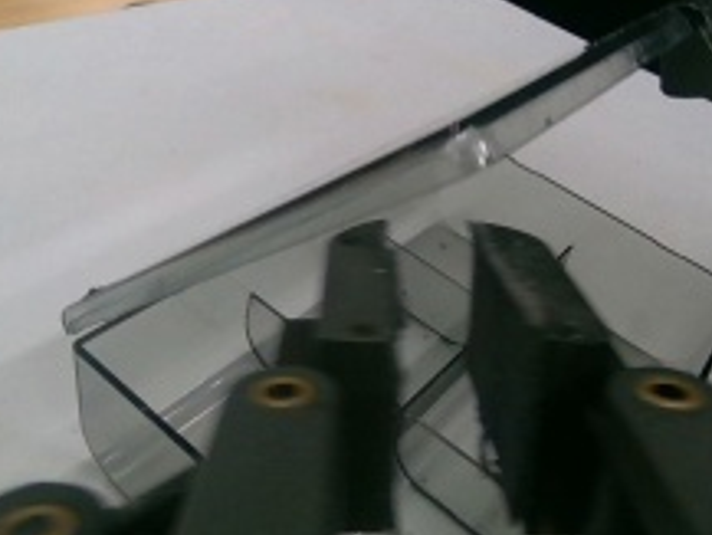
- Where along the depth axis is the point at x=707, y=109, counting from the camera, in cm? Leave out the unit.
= 49.0
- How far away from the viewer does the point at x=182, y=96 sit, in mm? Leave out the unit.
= 349
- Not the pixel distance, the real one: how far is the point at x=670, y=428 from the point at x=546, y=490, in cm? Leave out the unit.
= 2.1
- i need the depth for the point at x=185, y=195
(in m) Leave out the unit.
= 0.292
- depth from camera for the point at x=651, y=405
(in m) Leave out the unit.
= 0.071
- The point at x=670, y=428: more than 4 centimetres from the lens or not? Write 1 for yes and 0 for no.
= 1
